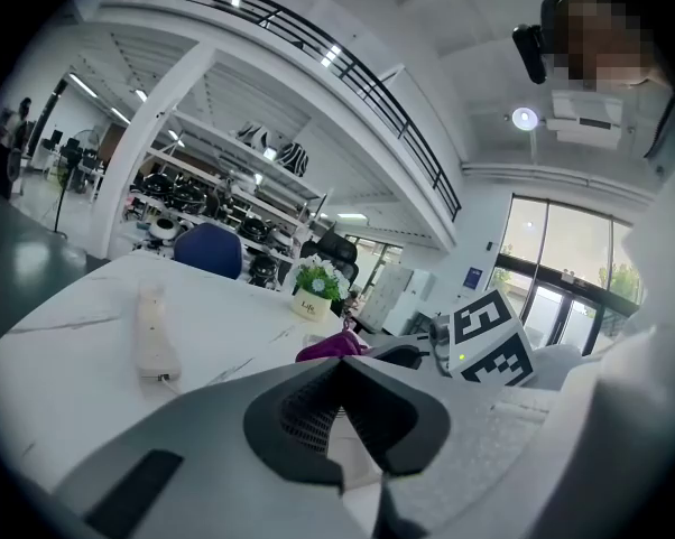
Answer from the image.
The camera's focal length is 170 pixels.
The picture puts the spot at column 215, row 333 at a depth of 25 centimetres.
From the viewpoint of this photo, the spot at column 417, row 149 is 251 centimetres away.
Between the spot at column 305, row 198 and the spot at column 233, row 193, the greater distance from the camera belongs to the spot at column 305, row 198.
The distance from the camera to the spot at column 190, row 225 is 178 centimetres.
